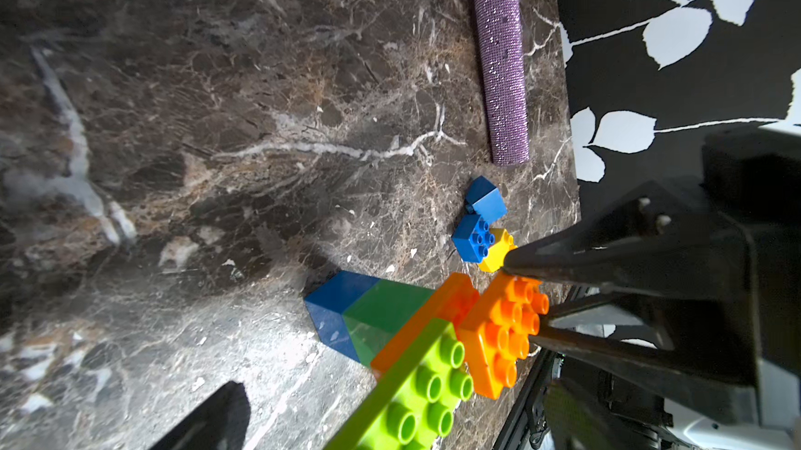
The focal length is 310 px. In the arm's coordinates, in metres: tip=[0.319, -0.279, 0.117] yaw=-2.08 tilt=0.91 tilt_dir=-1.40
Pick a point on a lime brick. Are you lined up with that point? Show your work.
Lime brick: pixel (404, 418)
Spot straight below the gripper: (258, 325)
Error right in the image ≈ 0.007 m
Error up in the image ≈ -0.010 m
Image right, in the arm's axes = (cos(yaw), sin(yaw)) = (cos(-2.08), sin(-2.08)) = (-0.487, -0.873)
Image up, in the arm's axes = (-sin(yaw), cos(yaw)) = (0.873, -0.487)
Move = error right × image right + error up × image up = 0.007 × (-0.487, -0.873) + (-0.010) × (0.873, -0.487) = (-0.012, -0.001) m
New position = tip + move = (0.319, -0.279) + (-0.012, -0.001) = (0.307, -0.280) m
Length of the move = √((-0.012)² + (-0.001)²) = 0.012 m
Lined up (within 0.02 m)? 0.012 < 0.02, so yes
